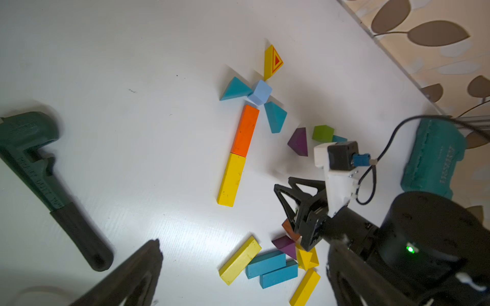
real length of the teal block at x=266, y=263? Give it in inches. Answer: around 3.5 in
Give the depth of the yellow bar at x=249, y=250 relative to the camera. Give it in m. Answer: around 0.335 m
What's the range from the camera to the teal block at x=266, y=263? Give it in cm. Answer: around 35.0 cm
